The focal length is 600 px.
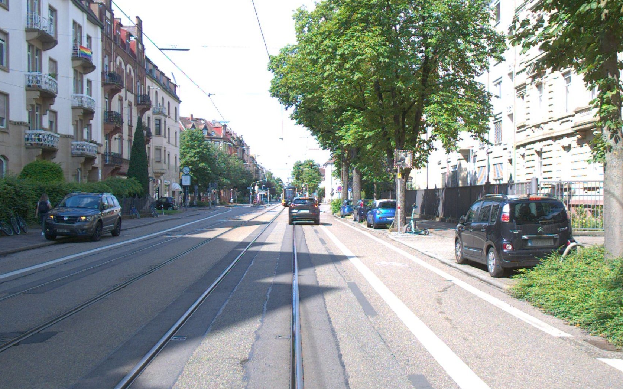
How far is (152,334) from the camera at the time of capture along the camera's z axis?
6.94 m

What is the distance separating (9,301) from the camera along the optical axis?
30.0 feet

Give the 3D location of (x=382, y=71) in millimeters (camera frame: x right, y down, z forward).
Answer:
(2746, -4551, 23232)

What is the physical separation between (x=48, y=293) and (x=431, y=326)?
629 cm

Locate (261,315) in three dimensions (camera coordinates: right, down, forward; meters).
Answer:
(-0.65, 1.53, 7.92)

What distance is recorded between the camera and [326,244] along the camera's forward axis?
20.3 metres

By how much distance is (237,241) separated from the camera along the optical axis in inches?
831

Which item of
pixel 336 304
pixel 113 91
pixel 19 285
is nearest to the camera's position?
pixel 336 304

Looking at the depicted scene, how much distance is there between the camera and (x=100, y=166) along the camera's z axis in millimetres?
52870

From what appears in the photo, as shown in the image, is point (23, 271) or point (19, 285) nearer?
point (19, 285)

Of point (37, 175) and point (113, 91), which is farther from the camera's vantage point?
point (113, 91)

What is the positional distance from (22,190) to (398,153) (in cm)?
1549

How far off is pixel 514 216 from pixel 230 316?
663 centimetres

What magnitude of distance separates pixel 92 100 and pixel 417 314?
145 ft

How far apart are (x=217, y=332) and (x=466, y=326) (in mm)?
3080

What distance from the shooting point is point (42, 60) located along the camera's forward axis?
4057 centimetres

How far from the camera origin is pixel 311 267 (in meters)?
13.3

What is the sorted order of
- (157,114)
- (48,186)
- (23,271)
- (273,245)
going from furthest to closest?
(157,114) > (48,186) > (273,245) > (23,271)

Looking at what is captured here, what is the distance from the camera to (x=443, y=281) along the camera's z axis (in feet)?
38.2

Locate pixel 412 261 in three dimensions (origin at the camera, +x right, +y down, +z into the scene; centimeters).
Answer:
(260, 164, 1543)

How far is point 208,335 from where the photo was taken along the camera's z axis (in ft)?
22.6

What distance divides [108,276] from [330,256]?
19.7ft

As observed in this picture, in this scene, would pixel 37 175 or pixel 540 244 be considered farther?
pixel 37 175
